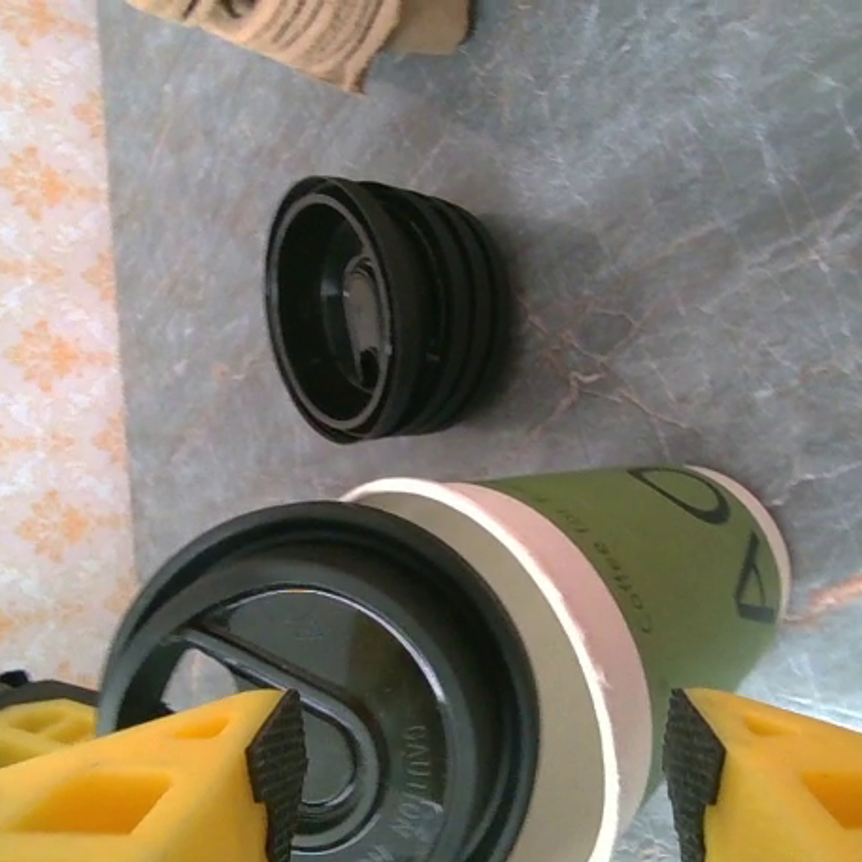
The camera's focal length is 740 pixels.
How far should I advance the hand so its fingertips are level with the black lid at x=332, y=602, in m? A rough figure will do. Tell me briefly. Estimated 0.04 m.
Which way should the end effector shift to line up with the black lid at x=332, y=602, left or right? Tell me briefly. From what I can see, left.
